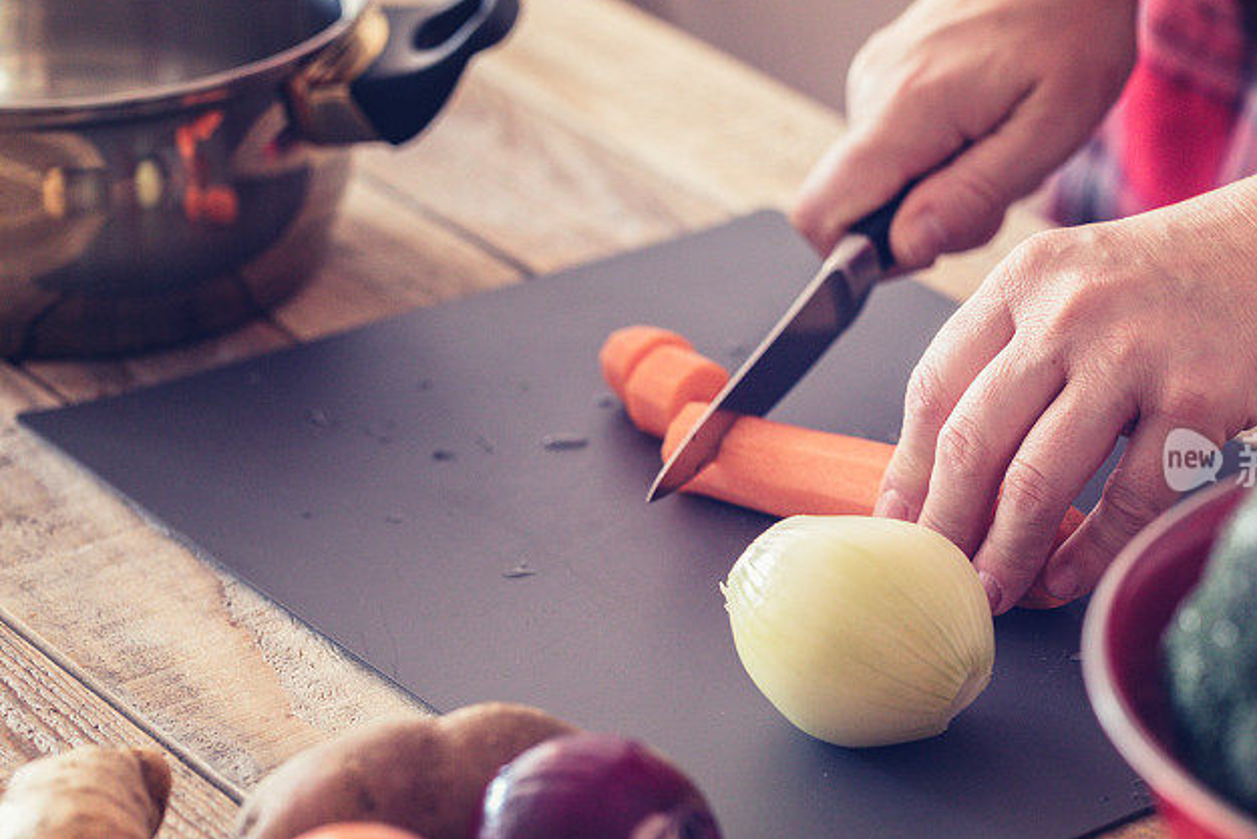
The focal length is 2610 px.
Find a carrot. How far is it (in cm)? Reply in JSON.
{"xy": [753, 443], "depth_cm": 79.3}
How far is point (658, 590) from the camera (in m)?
0.743
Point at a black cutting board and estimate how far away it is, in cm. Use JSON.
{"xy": [602, 576], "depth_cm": 75.0}
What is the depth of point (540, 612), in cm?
73.2
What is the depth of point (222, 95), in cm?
81.9
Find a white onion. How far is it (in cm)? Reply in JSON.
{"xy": [861, 626], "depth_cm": 65.4}
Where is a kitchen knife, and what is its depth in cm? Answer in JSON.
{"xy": [793, 343], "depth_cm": 82.1}
